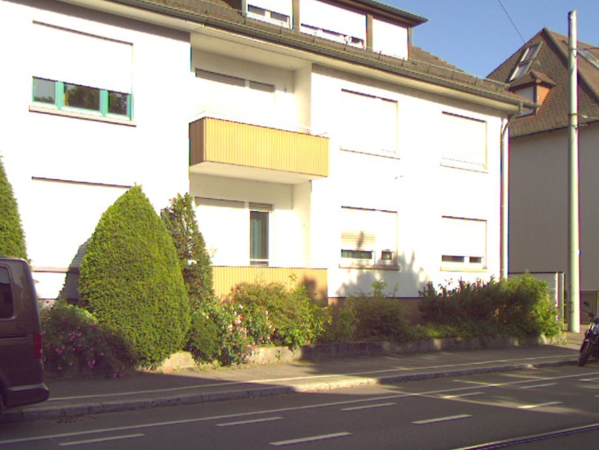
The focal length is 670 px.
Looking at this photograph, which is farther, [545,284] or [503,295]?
[545,284]

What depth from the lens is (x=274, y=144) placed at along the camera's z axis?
15.8m

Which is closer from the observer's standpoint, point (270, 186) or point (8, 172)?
point (8, 172)

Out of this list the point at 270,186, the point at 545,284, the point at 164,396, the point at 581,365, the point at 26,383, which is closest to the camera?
the point at 26,383

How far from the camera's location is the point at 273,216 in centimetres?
1742

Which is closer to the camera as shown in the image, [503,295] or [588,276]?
[503,295]

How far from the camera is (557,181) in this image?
28453 millimetres

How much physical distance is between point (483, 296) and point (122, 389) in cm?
1171

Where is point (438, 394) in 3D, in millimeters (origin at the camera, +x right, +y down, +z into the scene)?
(2026, 2424, 10227)

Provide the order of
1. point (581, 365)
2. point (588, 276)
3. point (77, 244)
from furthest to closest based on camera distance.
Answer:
point (588, 276) > point (581, 365) > point (77, 244)

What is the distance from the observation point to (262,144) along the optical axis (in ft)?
51.0

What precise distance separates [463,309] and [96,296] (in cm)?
1073

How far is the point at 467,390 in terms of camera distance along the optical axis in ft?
34.9

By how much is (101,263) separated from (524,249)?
21.8 m

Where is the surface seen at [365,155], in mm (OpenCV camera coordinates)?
(1705, -1788, 18701)

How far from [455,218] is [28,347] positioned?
16132 mm

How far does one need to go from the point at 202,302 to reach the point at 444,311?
7.80 meters

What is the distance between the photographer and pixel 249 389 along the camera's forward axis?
10.2 m

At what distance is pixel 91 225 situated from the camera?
13460 mm

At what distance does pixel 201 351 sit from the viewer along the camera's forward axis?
12349 mm

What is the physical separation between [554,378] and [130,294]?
751cm

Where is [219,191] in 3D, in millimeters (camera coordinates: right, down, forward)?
(-1978, -797, 16307)

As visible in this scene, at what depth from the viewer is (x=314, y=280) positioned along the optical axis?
1635 cm
